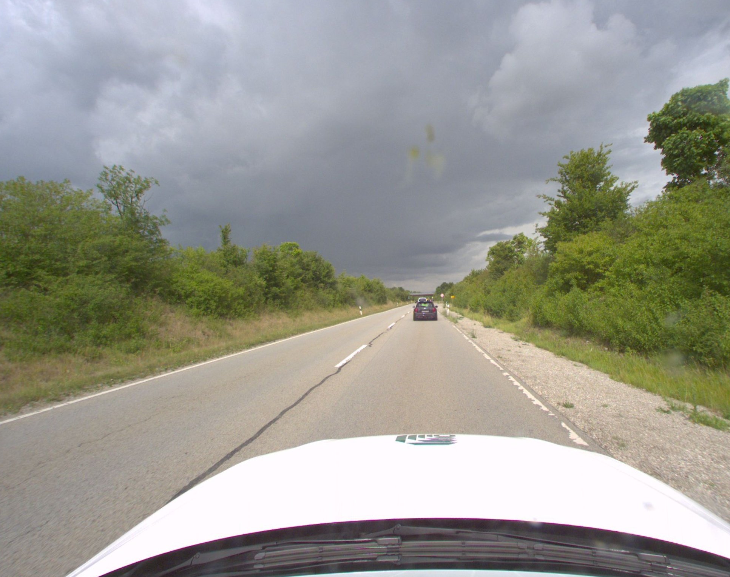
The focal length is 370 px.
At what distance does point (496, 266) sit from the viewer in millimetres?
43908

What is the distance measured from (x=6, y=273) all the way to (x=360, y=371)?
1040cm

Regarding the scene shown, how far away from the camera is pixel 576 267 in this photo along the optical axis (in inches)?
584

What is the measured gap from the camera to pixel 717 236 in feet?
22.6

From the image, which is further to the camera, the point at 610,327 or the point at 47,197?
the point at 47,197

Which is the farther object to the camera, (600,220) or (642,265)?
(600,220)

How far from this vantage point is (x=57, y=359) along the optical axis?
10834 millimetres

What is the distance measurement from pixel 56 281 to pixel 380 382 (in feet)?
40.6

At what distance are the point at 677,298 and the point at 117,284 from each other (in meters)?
17.9

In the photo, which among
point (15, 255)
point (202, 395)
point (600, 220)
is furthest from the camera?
point (600, 220)

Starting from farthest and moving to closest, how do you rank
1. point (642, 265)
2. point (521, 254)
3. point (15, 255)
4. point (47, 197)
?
point (521, 254), point (47, 197), point (15, 255), point (642, 265)

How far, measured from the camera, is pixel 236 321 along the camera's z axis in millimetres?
20970

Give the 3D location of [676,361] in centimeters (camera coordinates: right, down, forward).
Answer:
(650, 151, 670)

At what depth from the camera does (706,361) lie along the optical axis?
19.1ft

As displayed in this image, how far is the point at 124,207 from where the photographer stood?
1795 cm

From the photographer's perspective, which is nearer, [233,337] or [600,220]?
[233,337]

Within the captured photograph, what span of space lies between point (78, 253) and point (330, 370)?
11479mm

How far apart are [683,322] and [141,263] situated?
20531mm

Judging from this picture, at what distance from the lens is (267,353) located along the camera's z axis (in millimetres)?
11448

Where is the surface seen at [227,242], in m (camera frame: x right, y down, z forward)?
(-9.04, -3.06, 26.86)

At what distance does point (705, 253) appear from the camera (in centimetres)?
705

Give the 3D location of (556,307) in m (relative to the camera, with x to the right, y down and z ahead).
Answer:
(8.40, 0.80, 14.85)

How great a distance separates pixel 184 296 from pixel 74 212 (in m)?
5.33
